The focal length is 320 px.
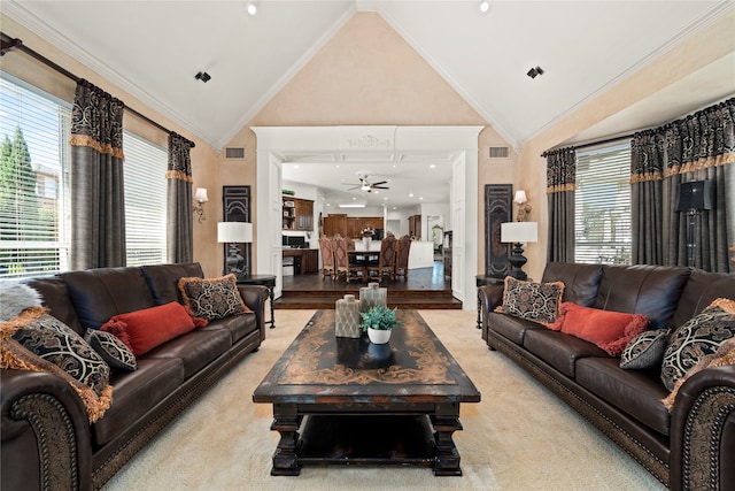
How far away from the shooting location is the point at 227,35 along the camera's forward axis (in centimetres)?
377

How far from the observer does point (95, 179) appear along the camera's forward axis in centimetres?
280

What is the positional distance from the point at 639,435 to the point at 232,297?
121 inches

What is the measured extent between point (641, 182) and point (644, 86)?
1129 mm

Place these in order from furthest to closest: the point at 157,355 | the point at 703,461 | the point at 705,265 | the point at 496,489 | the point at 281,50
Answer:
the point at 281,50
the point at 705,265
the point at 157,355
the point at 496,489
the point at 703,461

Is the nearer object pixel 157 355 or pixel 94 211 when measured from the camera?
pixel 157 355

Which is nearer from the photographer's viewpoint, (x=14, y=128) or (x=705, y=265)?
(x=14, y=128)

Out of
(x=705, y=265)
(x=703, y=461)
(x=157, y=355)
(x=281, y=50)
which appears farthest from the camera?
(x=281, y=50)

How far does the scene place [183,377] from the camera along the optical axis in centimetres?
200

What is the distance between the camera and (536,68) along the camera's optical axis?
3.91 metres

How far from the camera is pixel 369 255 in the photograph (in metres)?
7.49

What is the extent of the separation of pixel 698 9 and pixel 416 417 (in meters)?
3.78

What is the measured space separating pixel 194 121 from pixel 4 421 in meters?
4.52

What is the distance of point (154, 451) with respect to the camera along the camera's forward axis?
176cm

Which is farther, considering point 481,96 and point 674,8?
point 481,96

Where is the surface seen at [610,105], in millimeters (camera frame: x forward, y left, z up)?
(3502, -2689, 1551)

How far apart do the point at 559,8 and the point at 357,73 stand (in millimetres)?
2868

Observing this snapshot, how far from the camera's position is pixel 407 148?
5.20m

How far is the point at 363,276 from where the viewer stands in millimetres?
7465

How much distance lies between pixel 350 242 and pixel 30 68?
578 cm

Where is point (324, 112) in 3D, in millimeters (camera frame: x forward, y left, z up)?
(5238, 713, 2206)

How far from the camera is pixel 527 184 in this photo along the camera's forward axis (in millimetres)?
5133

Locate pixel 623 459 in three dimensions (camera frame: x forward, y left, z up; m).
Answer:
(1.70, -1.38, -1.15)
